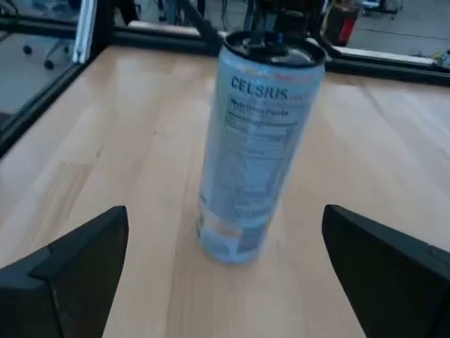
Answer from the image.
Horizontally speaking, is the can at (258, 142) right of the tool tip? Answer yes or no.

yes

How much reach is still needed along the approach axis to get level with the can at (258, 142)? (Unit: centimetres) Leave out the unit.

6.7

